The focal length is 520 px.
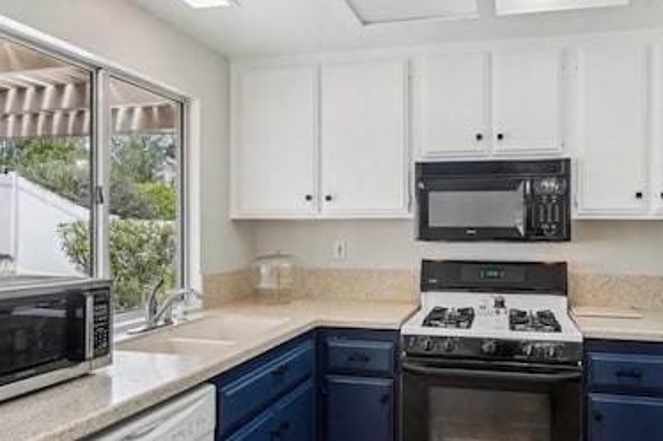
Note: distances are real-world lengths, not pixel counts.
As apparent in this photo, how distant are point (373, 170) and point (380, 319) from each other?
84cm

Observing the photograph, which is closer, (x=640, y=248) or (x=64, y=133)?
(x=64, y=133)

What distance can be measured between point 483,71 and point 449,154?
1.51 feet

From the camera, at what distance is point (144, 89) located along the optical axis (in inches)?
103

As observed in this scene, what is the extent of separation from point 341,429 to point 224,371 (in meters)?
0.92

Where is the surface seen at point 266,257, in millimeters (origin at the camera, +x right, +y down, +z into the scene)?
(-380, 234, 3263)

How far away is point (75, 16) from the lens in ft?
6.83

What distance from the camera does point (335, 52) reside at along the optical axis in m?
2.93

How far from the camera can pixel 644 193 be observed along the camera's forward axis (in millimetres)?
2409

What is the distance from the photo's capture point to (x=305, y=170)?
2.98 meters

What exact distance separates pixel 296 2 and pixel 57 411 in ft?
5.87

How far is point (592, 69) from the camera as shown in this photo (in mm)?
2486

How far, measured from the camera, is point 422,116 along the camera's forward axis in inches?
109

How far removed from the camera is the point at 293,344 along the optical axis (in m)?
2.30

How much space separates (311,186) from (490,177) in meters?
0.99

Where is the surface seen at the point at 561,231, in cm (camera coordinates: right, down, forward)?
(114, 5, 245)

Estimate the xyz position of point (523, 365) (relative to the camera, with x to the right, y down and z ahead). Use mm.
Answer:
(825, 621, 2112)

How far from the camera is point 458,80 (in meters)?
2.71

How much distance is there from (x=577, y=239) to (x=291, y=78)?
184 centimetres
